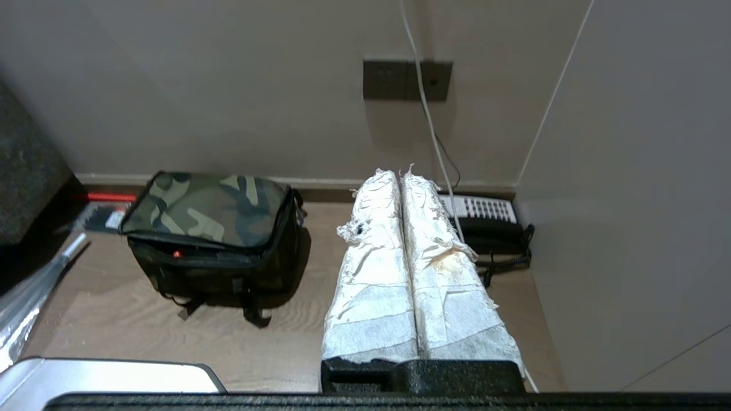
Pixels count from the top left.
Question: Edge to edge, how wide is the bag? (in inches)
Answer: About 14.3 in, judging by the image.

